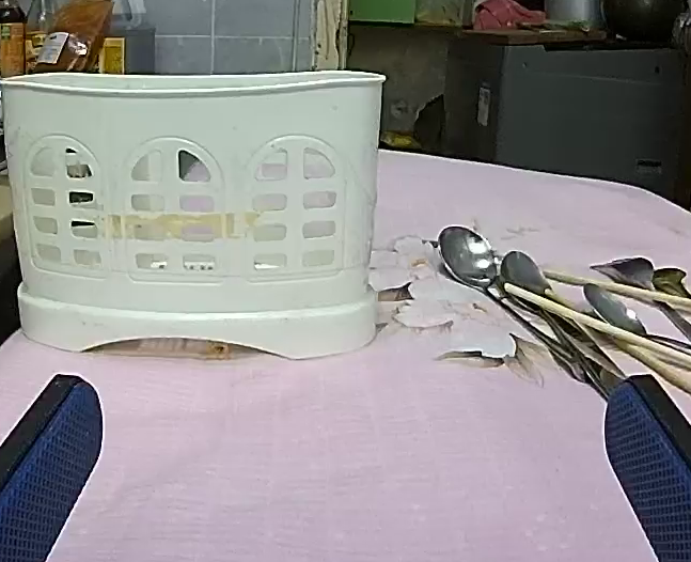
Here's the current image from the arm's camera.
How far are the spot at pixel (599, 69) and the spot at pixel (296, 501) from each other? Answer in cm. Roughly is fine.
137 cm

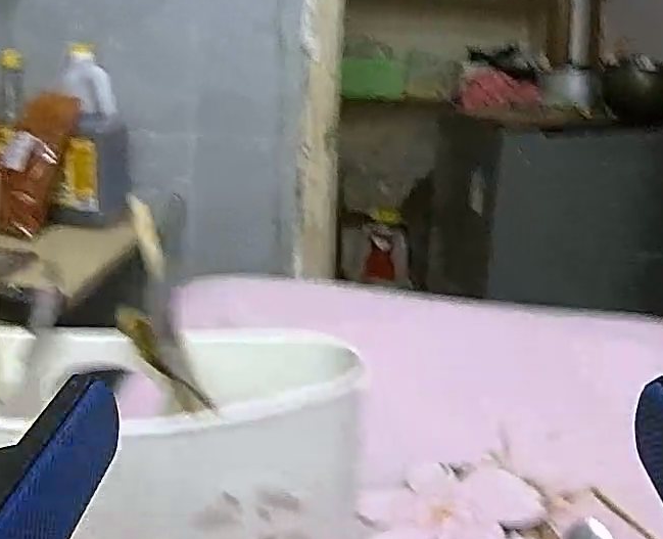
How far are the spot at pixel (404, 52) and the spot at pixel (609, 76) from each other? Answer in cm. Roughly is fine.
93 cm

